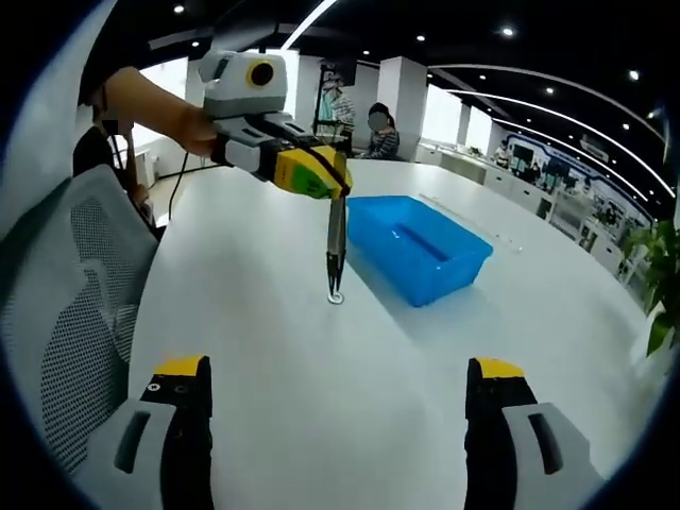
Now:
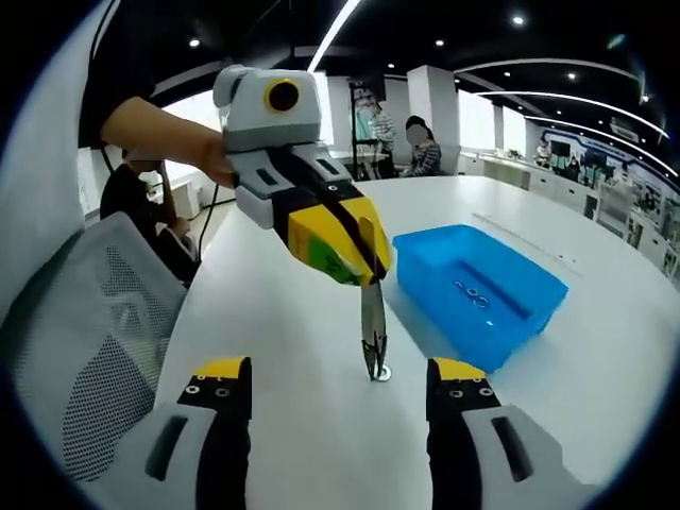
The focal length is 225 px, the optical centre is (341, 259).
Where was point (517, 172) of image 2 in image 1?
[475, 168]
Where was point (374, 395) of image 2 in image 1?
[330, 315]
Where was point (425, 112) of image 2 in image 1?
[391, 100]
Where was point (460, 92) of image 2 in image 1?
[430, 87]
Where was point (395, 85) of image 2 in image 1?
[366, 72]
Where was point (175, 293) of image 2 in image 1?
[149, 243]
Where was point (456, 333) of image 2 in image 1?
[395, 271]
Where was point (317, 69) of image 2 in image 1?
[291, 47]
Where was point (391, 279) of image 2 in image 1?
hidden
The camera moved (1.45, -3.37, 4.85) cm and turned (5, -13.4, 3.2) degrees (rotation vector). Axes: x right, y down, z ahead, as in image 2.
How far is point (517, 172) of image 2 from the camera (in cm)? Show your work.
Match in image 1: (475, 168)
Lens distortion: too large to triangulate
Estimated depth ~ 225.6 cm
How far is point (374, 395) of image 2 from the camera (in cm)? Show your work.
Match in image 1: (330, 315)
Lens distortion: too large to triangulate
Estimated depth ~ 13.9 cm
